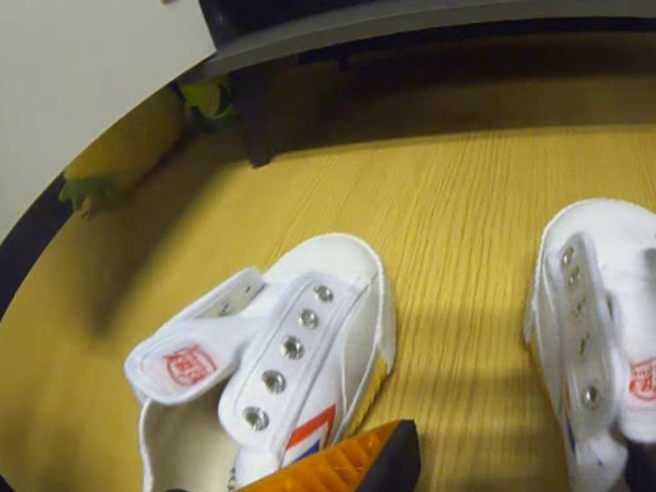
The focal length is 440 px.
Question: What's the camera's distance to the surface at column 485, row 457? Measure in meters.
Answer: Seen from the camera, the surface at column 485, row 457 lies at a depth of 0.155 metres.

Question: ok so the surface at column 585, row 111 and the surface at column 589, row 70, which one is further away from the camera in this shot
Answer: In this photo, of the surface at column 585, row 111 and the surface at column 589, row 70, the more distant one is the surface at column 589, row 70.

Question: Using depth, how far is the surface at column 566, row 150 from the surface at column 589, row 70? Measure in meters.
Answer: The vector from the surface at column 566, row 150 to the surface at column 589, row 70 has a length of 0.170 metres.

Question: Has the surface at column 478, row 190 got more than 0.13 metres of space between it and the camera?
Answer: Yep

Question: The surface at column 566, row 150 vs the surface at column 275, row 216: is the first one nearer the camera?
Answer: Yep

